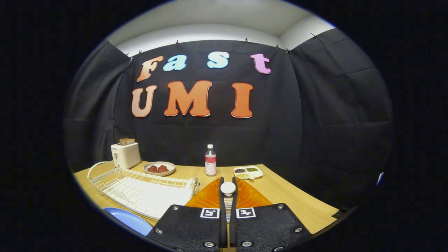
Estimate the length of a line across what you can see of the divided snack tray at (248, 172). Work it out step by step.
Physical span ≈ 15.6 cm
Opposite edges: (233, 173), (263, 173)
Span in the image = 263 - 233 = 30 px
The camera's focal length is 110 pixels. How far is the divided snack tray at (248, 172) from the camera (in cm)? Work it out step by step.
Depth = focal length * physical span / span in the image = 110 * 15.6 / 30 = 57.2 cm
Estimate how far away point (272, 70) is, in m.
0.786
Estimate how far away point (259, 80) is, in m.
0.783
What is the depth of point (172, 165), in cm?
62.2
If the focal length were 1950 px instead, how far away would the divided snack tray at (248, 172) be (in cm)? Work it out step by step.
Depth = focal length * physical span / span in the image = 1950 * 15.6 / 30 = 1014.0 cm
